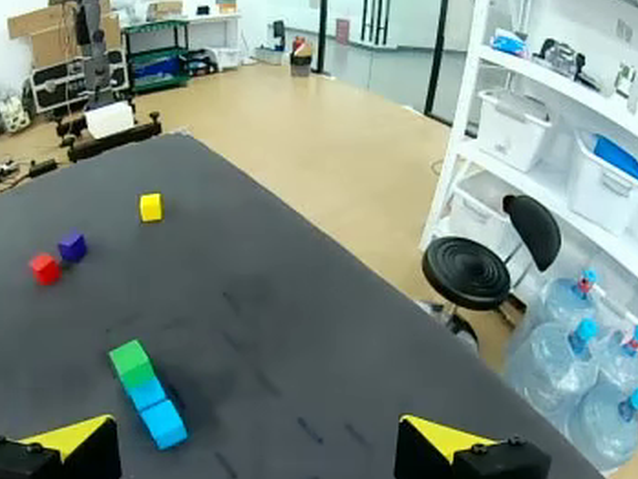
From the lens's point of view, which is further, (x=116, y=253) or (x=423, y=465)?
(x=116, y=253)

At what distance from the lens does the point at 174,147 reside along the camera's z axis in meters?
0.775

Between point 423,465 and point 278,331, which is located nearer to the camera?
point 423,465

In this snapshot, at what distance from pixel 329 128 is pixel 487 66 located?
136.6 centimetres

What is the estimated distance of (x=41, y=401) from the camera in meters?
0.301

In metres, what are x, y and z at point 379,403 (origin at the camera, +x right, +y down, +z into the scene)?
(0.064, 0.163, 0.363)

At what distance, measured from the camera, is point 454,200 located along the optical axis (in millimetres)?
1548

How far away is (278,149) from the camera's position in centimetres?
247.2

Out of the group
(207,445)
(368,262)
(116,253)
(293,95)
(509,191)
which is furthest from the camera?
(293,95)

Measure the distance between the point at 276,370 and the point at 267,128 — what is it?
100.75 inches

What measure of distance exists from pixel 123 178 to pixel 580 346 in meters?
1.182

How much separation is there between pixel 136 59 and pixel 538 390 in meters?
4.166

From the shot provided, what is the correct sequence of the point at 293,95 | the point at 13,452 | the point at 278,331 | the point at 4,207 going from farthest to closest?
the point at 293,95
the point at 4,207
the point at 278,331
the point at 13,452

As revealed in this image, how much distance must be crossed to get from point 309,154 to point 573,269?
1690mm

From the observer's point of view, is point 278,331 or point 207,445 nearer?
point 207,445

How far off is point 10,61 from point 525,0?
4.094 meters

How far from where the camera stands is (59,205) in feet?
1.896

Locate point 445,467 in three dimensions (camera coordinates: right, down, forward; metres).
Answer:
(0.032, 0.052, 0.076)

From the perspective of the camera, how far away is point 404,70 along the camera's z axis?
333.0 cm

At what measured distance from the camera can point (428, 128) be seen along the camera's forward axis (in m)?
3.121

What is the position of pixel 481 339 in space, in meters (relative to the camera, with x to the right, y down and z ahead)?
(0.643, 0.367, 1.379)

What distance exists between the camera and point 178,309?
1.416ft

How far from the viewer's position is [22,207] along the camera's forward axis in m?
0.568
